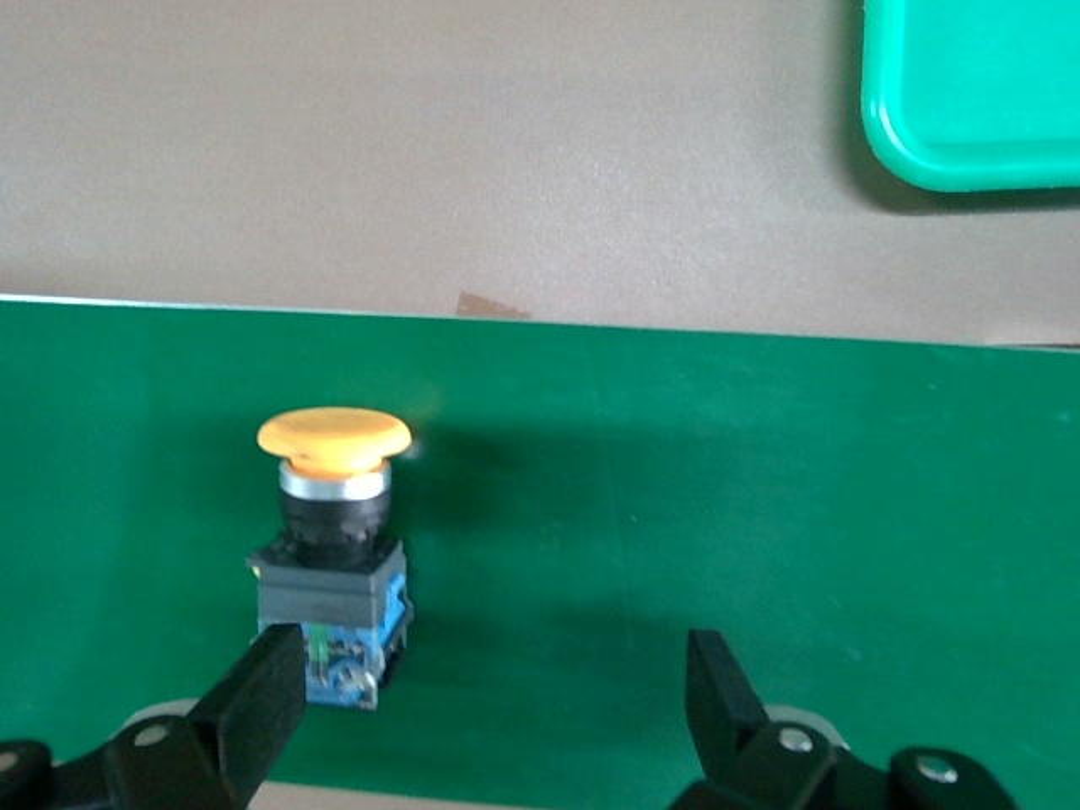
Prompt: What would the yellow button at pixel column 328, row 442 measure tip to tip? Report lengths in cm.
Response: 3.9 centimeters

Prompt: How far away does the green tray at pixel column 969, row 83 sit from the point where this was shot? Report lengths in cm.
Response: 23.4 centimeters

